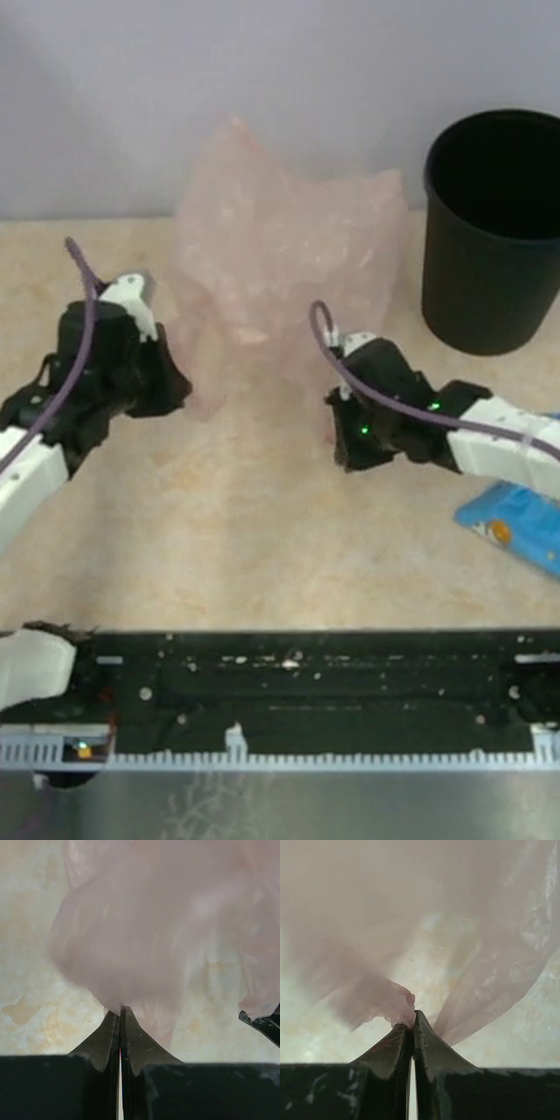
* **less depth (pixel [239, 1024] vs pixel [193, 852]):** pixel [193, 852]
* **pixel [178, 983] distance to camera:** 356 mm
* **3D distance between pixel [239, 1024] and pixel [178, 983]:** 128 mm
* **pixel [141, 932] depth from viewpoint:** 322 mm
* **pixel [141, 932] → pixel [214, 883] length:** 115 mm
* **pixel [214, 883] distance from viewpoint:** 335 mm
